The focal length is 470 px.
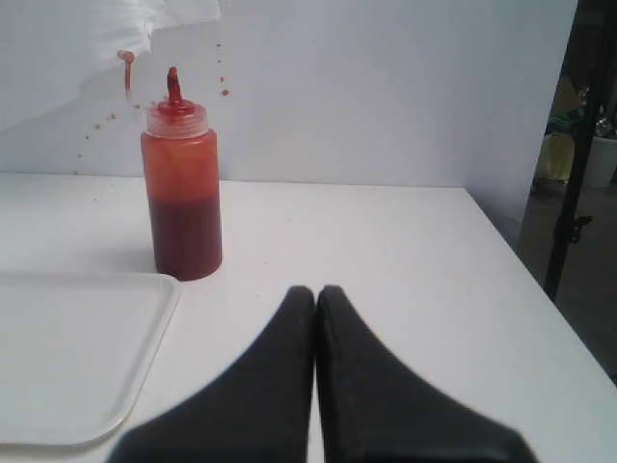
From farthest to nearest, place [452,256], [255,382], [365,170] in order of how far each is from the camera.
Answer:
[365,170]
[452,256]
[255,382]

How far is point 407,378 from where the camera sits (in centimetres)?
7.5

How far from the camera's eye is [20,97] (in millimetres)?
710

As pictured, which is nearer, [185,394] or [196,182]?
[185,394]

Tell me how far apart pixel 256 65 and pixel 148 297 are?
380 millimetres

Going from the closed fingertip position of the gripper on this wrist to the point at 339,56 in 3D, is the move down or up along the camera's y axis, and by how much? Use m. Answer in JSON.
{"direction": "up", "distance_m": 0.261}

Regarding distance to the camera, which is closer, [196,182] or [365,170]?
[196,182]

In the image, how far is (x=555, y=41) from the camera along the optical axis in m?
0.670

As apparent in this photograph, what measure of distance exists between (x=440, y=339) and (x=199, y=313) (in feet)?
0.748

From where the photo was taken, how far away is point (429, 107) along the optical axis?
2.357ft

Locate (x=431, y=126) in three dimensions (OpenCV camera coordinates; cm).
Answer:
(19.1, -13.5, 73.3)

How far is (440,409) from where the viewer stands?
6.4 centimetres

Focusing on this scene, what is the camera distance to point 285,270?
1.751ft

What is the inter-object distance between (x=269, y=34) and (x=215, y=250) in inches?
13.18

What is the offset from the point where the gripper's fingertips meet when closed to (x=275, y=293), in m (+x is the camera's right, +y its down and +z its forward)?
(-0.035, 0.049, 0.372)

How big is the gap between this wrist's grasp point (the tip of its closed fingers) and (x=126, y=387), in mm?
303

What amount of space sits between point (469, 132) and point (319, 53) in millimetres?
261

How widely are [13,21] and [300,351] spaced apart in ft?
2.496

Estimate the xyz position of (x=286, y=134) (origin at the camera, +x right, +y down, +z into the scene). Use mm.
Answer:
(-32, -125, 741)

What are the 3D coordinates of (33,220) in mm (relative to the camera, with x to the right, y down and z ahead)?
(-352, 8, 615)

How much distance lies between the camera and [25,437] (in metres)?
0.324

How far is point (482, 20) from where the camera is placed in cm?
65.9

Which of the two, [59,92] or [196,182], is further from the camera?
[59,92]

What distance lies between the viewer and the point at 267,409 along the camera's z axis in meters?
0.063

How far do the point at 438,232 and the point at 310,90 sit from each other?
0.279 metres

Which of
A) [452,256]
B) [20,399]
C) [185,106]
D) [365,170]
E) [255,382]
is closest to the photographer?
[255,382]

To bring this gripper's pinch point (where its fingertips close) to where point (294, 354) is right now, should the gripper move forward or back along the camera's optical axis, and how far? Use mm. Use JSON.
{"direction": "back", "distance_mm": 37}
